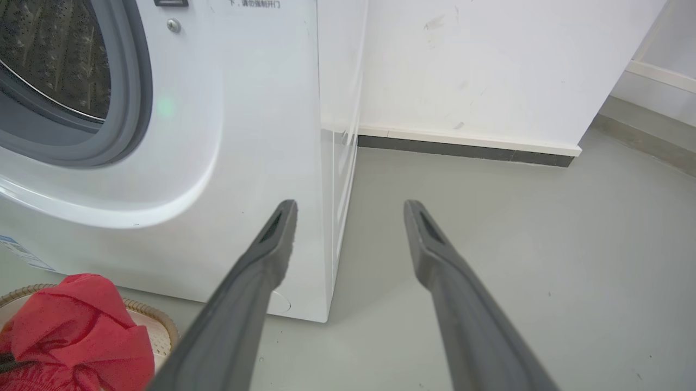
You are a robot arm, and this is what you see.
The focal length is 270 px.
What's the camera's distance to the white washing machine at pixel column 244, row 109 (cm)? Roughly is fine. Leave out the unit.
19
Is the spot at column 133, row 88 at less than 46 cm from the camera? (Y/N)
Y.
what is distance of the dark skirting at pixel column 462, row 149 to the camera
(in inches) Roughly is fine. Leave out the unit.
34
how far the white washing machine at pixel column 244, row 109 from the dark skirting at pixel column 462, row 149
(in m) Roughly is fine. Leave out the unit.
0.81
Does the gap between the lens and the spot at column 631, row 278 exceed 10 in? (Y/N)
Y.
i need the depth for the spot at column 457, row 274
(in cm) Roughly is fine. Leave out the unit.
7
